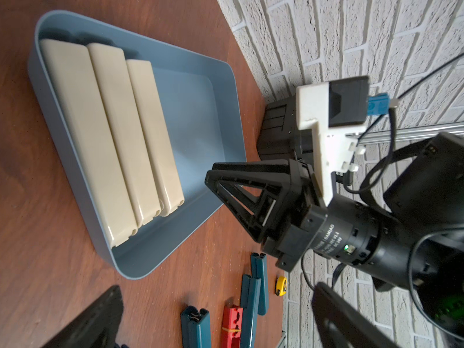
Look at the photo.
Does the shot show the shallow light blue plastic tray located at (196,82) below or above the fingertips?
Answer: Above.
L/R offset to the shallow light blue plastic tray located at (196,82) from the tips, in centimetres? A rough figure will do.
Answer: Left 4 centimetres.
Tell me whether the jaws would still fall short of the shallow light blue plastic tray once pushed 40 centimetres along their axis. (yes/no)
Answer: No.
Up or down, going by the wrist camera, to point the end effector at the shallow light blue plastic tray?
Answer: Up.
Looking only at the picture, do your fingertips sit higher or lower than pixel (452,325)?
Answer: Higher.
